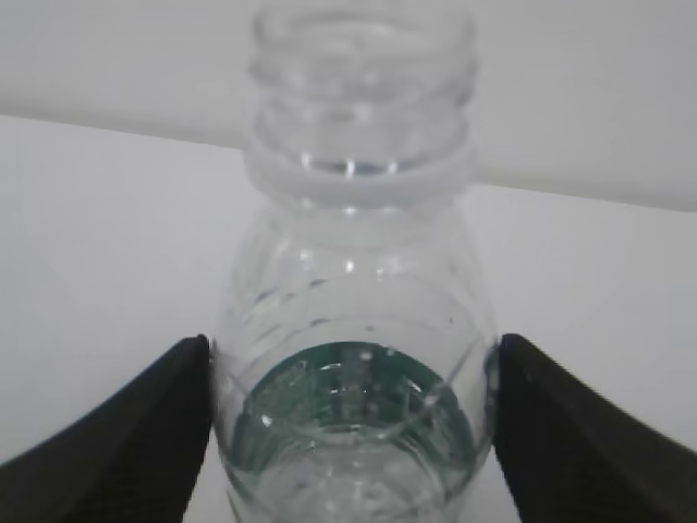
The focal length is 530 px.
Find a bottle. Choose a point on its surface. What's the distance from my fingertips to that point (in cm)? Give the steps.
Where the fingertips would meet: pixel (345, 354), depth: about 12.1 cm
Bottle: pixel (328, 327), depth: about 28.1 cm
Ahead = object depth - fingertip depth = 28.1 - 12.1 = 16.0 cm
Right of the fingertips: about -1.1 cm
Down from the fingertips: about 2.0 cm
Straight-line distance = sqrt(ahead^2 + right^2 + down^2) = sqrt(16.0^2 + (-1.1)^2 + 2.0^2) = 16.2 cm
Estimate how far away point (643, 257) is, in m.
0.329
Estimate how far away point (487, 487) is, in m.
0.211
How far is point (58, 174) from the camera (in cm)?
39.1
